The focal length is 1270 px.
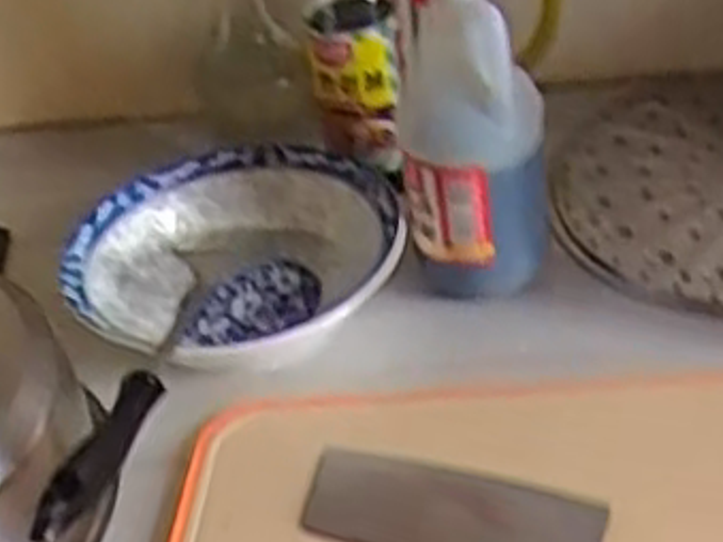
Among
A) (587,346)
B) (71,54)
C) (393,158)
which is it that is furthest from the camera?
(71,54)

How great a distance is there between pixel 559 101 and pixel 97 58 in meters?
0.361

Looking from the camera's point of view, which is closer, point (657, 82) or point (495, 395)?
point (495, 395)

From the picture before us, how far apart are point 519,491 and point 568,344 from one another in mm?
158

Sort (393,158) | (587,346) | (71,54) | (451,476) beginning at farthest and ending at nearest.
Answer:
(71,54)
(393,158)
(587,346)
(451,476)

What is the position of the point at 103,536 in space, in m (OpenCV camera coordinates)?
(-0.150, 0.155, 0.751)

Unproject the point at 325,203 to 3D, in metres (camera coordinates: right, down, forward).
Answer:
(-0.024, -0.045, 0.864)

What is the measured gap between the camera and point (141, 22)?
97.6 cm

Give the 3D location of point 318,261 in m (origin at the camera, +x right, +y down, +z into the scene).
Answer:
(-0.028, -0.006, 0.852)

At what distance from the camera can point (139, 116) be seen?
103.6cm

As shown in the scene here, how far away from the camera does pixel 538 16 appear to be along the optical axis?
1.047 meters

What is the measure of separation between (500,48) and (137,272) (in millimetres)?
275

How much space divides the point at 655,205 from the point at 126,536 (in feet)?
1.367

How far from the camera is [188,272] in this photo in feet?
2.719

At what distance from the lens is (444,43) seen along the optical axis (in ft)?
2.477

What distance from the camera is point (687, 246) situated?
33.22 inches

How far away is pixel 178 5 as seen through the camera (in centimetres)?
95.2

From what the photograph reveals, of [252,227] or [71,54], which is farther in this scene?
[71,54]

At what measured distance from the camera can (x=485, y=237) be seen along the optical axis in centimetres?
77.9

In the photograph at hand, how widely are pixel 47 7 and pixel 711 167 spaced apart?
0.516 m

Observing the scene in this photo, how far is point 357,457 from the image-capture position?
2.342ft

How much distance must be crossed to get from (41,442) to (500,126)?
1.030 ft

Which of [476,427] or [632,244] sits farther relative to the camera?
[632,244]
